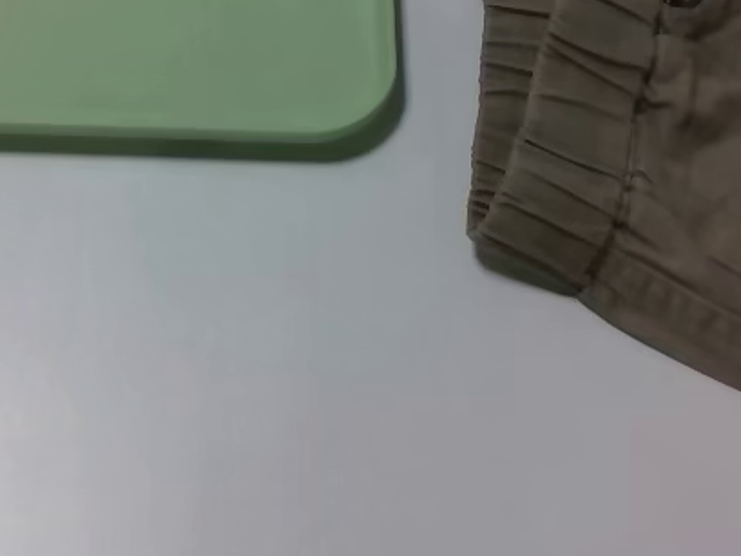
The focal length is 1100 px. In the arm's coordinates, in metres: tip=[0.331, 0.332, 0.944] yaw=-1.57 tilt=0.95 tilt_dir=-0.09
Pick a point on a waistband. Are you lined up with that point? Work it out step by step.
Waistband: pixel (573, 82)
Where the gripper would land if lowered vertically: below the image
Gap right in the image ≈ 0.123 m
Gap up in the image ≈ 0.189 m
Image right, in the arm's axes = (cos(yaw), sin(yaw)) = (cos(-1.57), sin(-1.57)) = (0.001, -1.000)
Image up, in the arm's axes = (-sin(yaw), cos(yaw)) = (1.000, 0.001)
Move = gap right × image right + gap up × image up = 0.123 × (0.001, -1.000) + 0.189 × (1.000, 0.001) = (0.189, -0.123) m
New position = tip + move = (0.331, 0.332) + (0.189, -0.123) = (0.520, 0.209) m
Distance to move = √(0.189² + (-0.123)²) = 0.225 m
Lined up (within 0.02 m)? 0.225 ≥ 0.02, so no
